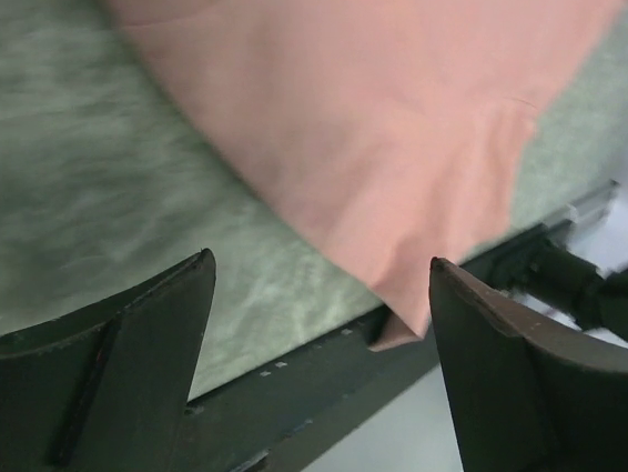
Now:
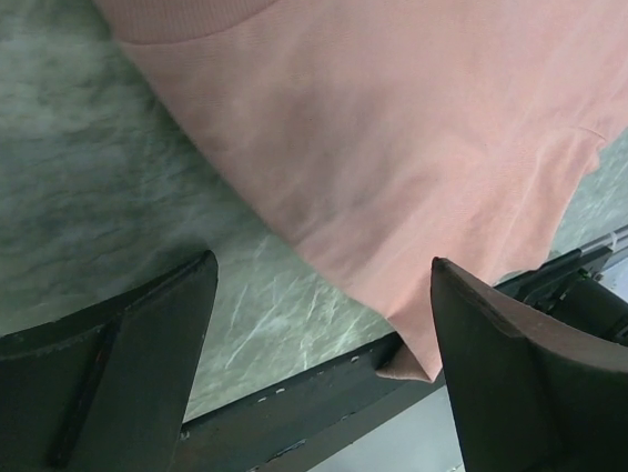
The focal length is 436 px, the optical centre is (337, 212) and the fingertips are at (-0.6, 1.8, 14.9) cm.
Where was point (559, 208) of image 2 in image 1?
[509, 173]
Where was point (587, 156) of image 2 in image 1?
[524, 124]
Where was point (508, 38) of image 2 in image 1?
[428, 17]
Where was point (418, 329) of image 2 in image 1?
[399, 291]
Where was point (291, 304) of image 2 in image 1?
[281, 272]
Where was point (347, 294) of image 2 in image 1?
[330, 261]
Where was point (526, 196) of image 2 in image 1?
[475, 162]
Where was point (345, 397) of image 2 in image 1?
[343, 373]
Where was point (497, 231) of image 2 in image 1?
[456, 198]
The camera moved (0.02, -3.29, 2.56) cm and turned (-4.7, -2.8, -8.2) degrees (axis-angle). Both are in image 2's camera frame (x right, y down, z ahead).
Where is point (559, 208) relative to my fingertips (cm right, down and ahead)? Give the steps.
In image 1: (509, 173)
Lens distortion: small
With the camera's turn undone = (509, 173) rotated by (4.7, 2.8, 8.2) degrees = (542, 163)
Parallax in y = 163 - 208 = -45 px
Pixels from centre = 163 - 212 = -49 px
Depth = (focal length * move down - pixels from centre * move ahead) / parallax = (436 * (-3.29) - (-49) * 2.56) / (-45) = (-1434.44 - (-125.44)) / (-45) = -1309 / (-45) = 29.1 cm
Right of the camera = (x - centre x) * depth / focal length = (559 - 337) * 29.1 / 436 = 14.8 cm
Down from the camera = (y - centre y) * depth / focal length = (208 - 212) * 29.1 / 436 = -0.3 cm
Offset = (right, down, depth) - fingertips = (14.8, -0.3, 29.1) - (-0.6, 1.8, 14.9) = (15.4, -2.1, 14.2) cm
Between the fingers? no
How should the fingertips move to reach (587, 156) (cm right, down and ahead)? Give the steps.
In image 1: (524, 124)
Lens distortion: small
With the camera's turn undone = (524, 124) rotated by (4.7, 2.8, 8.2) degrees = (567, 114)
Parallax in y = 114 - 156 = -42 px
Pixels from centre = 114 - 212 = -98 px
Depth = (focal length * move down - pixels from centre * move ahead) / parallax = (436 * (-3.29) - (-98) * 2.56) / (-42) = (-1434.44 - (-250.88)) / (-42) = -1183.56 / (-42) = 28.2 cm
Right of the camera ≈ 16.4 cm
Down from the camera ≈ -3.7 cm
Offset = (right, down, depth) - fingertips = (16.4, -3.7, 28.2) - (-0.6, 1.8, 14.9) = (17.0, -5.5, 13.3) cm
Between the fingers? no
